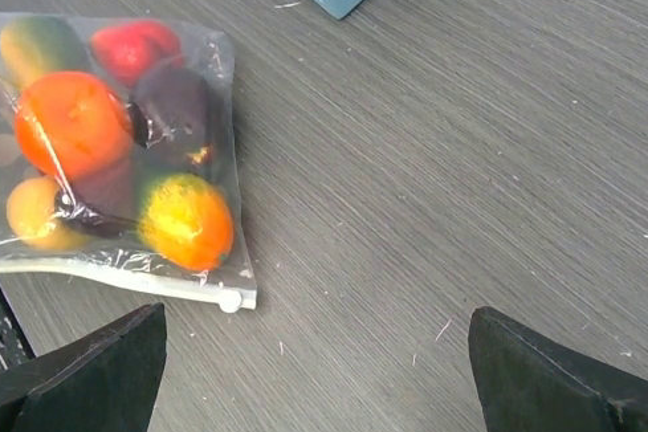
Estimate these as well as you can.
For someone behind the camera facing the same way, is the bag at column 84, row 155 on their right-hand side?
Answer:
no
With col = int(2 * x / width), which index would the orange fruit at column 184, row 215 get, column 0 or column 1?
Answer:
column 0
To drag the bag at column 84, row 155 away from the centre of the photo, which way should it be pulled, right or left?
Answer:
left
